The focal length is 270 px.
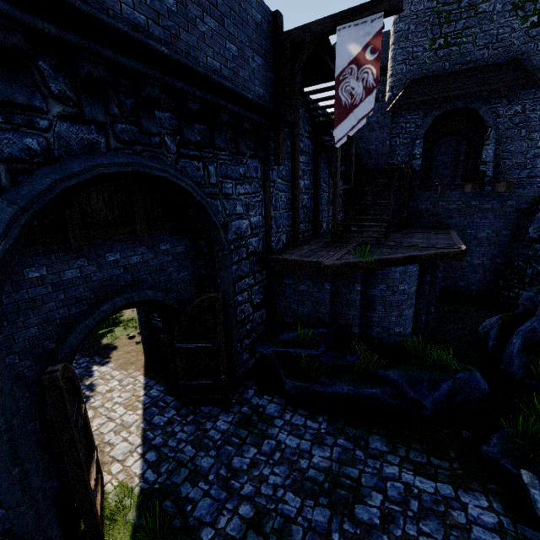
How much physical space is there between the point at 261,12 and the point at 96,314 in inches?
335

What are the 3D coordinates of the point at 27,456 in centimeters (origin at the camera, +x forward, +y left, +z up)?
(387, 348, -267)

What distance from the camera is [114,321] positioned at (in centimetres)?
1400

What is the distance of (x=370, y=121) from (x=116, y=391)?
18.2 m

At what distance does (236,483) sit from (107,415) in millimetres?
4492

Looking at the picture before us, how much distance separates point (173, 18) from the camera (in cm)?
486

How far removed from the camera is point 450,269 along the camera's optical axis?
15.7 m

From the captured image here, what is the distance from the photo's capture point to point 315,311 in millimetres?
9297

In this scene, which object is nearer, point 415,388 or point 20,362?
point 20,362

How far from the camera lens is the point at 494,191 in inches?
524

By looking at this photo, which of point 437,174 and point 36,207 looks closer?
point 36,207

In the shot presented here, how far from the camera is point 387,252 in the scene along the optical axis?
930cm

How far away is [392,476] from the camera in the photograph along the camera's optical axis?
5391mm

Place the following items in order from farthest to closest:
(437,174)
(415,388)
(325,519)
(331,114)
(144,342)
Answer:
(437,174)
(331,114)
(144,342)
(415,388)
(325,519)

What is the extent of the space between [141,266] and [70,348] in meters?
2.20

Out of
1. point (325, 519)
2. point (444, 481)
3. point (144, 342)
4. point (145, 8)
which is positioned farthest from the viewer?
point (144, 342)

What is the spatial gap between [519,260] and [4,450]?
19156mm

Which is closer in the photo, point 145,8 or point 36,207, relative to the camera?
point 36,207

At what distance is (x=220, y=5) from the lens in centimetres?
583

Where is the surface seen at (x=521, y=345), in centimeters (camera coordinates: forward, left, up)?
(860, -800, -241)

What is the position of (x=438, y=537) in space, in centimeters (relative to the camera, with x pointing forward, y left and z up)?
(430, -268, -425)

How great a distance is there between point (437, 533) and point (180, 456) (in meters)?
5.30

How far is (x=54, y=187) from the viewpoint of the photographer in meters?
3.79
